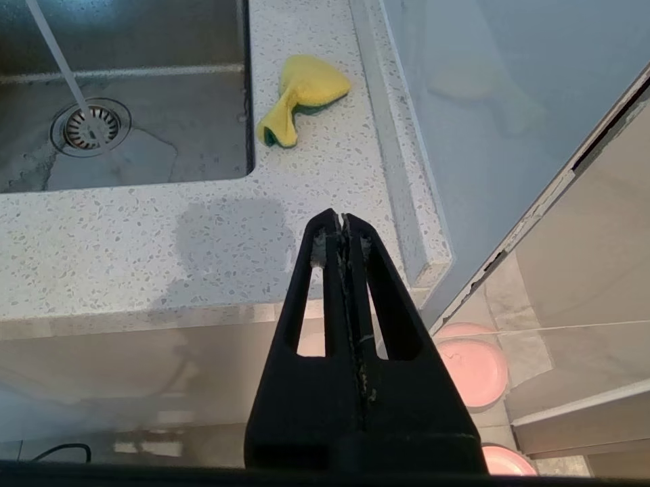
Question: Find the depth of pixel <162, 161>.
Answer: 597mm

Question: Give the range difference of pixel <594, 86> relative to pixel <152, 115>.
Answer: -489mm

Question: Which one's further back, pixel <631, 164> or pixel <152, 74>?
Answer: pixel <152, 74>

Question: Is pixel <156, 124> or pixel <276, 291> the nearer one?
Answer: pixel <276, 291>

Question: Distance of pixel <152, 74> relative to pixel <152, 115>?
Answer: 87mm

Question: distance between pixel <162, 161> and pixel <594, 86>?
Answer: 550mm

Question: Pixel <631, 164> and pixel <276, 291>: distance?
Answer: 204mm

